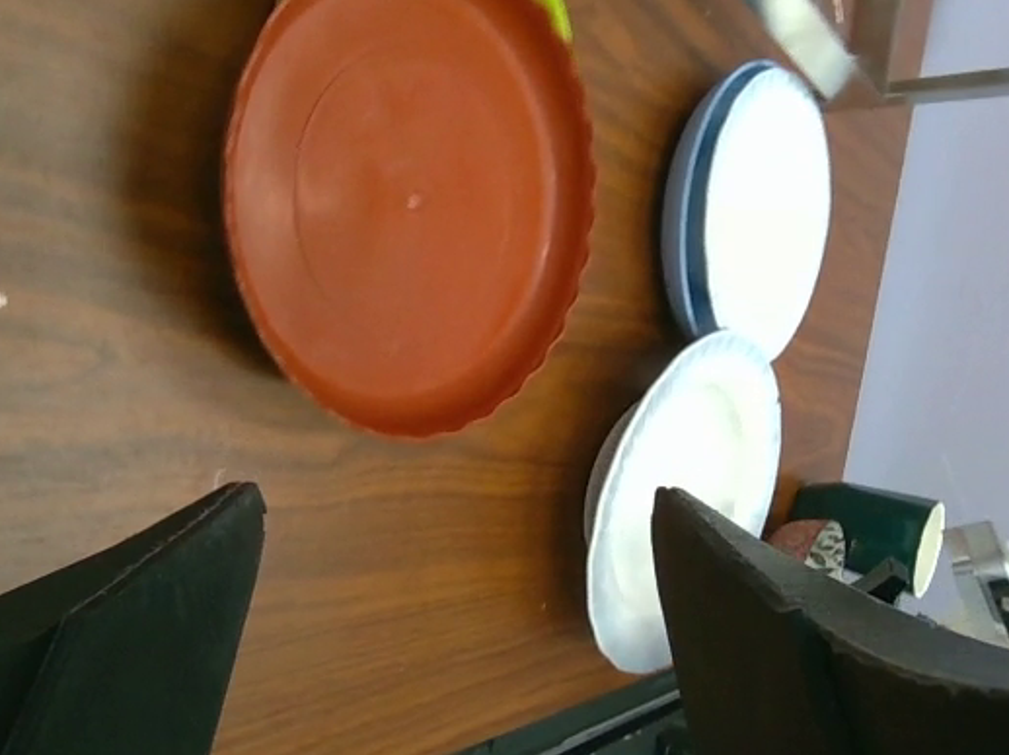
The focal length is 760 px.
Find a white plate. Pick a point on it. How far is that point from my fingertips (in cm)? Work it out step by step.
Where the fingertips would meet: pixel (455, 497), depth ~ 14.8 cm
White plate: pixel (768, 185), depth ~ 48.7 cm
Forward = object depth - fingertip depth = 48.7 - 14.8 = 33.9 cm
Right of the fingertips ~ 18.3 cm
Down from the fingertips ~ -14.5 cm
Total distance = sqrt(forward**2 + right**2 + down**2) = sqrt(33.9**2 + 18.3**2 + (-14.5)**2) = 41.2 cm
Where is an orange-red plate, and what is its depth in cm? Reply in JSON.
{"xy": [410, 150], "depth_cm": 27.6}
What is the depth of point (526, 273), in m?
0.333
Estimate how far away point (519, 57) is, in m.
0.299
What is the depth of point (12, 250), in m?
0.207
